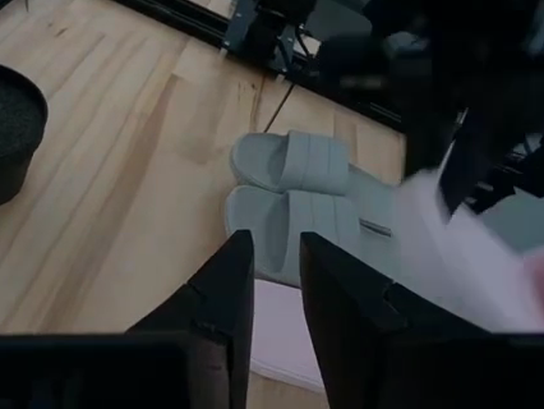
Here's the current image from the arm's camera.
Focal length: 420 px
The forward offset of the top grey slide @ 295,161 from the gripper's fingertips along the approach axis is thirty-five centimetres.
In this image, the top grey slide @ 295,161 sits on the gripper's right.
